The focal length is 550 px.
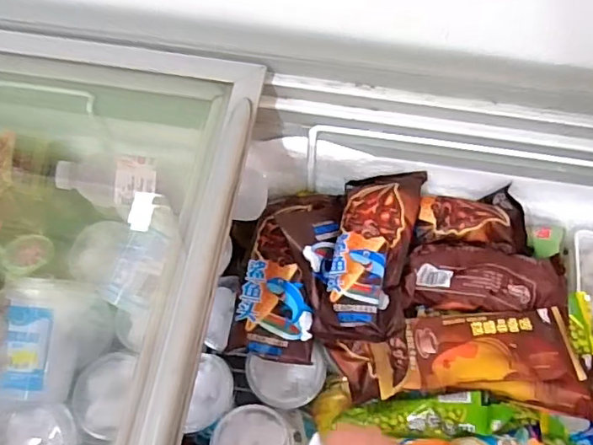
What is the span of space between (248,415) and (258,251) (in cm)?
18.0

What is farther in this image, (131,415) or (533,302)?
(533,302)

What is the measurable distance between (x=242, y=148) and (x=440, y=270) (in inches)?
9.91

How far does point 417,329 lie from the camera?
22.17 inches

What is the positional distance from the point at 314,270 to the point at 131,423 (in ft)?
0.794

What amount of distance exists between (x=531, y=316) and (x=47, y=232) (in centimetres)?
56.0

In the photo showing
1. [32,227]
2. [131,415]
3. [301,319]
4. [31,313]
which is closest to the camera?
[131,415]

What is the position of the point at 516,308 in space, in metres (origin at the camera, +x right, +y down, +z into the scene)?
(0.234, 0.091, 0.581)

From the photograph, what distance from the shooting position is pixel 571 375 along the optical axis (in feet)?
1.789

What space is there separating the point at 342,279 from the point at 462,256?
0.139 m

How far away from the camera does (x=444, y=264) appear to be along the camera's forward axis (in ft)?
1.977

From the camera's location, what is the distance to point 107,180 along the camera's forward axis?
641 millimetres

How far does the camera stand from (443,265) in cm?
60.2

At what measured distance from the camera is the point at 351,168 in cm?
65.5

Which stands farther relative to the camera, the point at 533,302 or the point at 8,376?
the point at 533,302

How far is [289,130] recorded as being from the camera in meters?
0.623

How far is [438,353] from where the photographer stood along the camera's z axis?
1.789ft

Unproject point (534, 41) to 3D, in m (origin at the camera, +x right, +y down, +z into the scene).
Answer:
(0.431, -0.327, 0.989)

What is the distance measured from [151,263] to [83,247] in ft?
0.411

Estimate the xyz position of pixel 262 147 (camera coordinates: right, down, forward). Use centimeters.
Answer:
(-4.0, -8.8, 64.7)

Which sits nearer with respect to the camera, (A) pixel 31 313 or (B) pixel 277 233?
(A) pixel 31 313

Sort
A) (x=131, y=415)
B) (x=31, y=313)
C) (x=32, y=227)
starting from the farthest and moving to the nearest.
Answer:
(x=32, y=227) → (x=31, y=313) → (x=131, y=415)

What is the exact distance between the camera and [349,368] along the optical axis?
563mm
